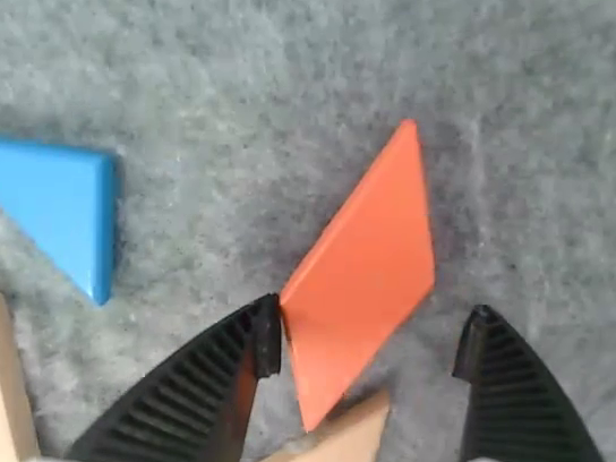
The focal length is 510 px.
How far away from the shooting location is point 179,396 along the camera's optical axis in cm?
9.0

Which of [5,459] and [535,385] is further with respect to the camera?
[5,459]

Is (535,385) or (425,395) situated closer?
(535,385)

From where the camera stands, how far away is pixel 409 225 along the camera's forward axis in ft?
0.341

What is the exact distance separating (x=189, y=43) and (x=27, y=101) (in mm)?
39

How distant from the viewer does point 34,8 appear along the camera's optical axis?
0.108 m

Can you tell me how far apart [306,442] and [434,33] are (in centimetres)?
9.9

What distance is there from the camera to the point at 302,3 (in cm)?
10.4

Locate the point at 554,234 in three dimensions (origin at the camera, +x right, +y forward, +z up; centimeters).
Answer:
(5.3, 11.2, -0.1)

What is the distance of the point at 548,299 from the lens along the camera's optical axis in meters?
0.116

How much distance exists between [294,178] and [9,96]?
66 millimetres

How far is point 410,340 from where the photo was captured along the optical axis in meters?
0.122

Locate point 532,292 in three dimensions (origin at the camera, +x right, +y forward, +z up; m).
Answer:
(0.050, 0.116, -0.014)

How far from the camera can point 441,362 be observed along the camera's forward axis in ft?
0.401

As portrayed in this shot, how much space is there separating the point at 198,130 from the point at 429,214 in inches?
2.13

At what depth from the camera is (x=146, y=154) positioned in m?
0.115

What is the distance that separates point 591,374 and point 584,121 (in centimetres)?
5.8

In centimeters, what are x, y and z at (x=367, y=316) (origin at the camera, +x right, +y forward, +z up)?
(1.3, 11.0, -1.8)

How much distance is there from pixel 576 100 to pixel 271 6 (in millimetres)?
65

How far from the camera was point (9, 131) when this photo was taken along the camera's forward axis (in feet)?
0.378
